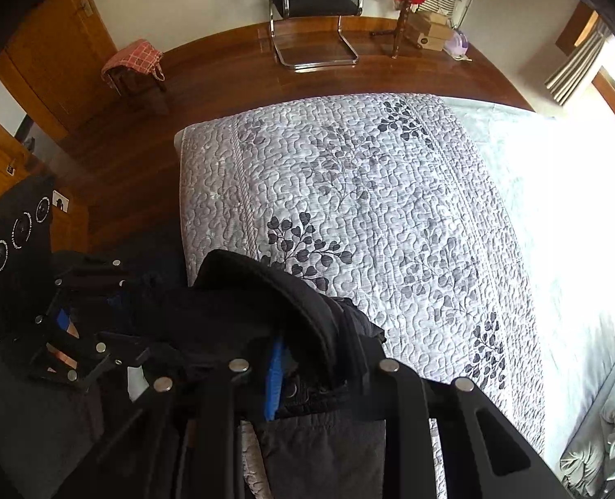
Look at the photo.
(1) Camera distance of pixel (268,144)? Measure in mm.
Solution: 509 millimetres
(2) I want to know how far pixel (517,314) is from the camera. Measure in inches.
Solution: 16.9 inches
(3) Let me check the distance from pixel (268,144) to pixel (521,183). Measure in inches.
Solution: 28.9 inches
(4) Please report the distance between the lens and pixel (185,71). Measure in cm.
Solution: 135.6 centimetres
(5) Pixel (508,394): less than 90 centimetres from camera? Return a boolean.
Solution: true
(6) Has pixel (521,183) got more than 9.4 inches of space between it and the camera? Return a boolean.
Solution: true
